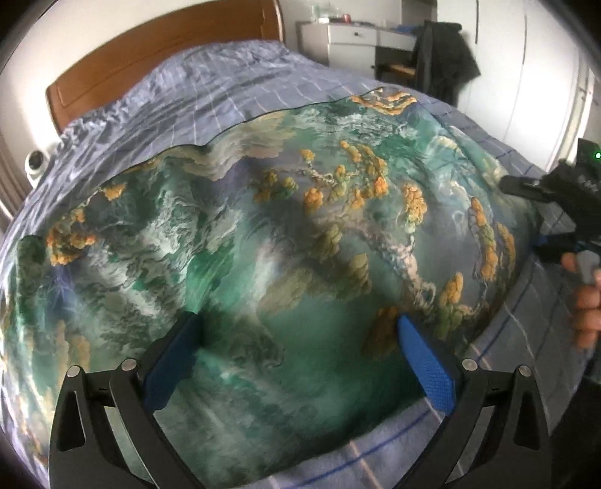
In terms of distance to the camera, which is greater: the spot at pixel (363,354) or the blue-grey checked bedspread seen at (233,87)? blue-grey checked bedspread seen at (233,87)
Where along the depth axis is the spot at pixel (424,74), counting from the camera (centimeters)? 110.8
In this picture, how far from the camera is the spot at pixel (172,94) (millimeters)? 764
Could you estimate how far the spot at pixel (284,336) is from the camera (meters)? 0.099
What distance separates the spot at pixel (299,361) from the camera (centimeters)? 9.3
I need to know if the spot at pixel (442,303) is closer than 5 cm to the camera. no
